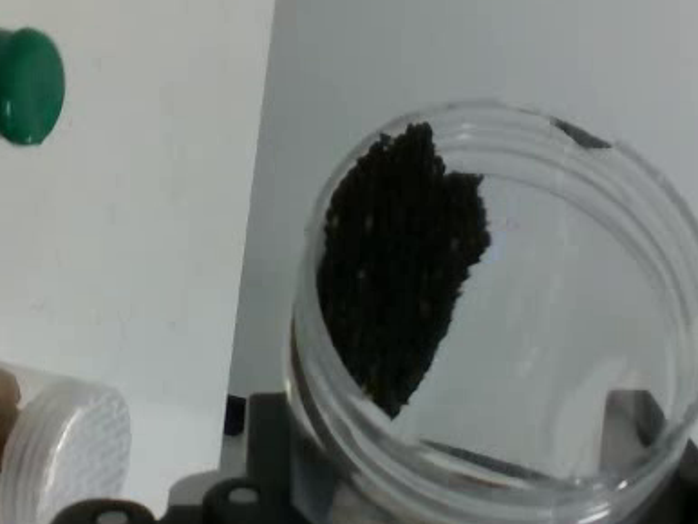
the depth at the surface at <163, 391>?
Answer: 28.6 in
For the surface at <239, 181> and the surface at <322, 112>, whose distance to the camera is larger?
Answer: the surface at <322, 112>
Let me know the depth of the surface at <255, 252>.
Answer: 46.1 in
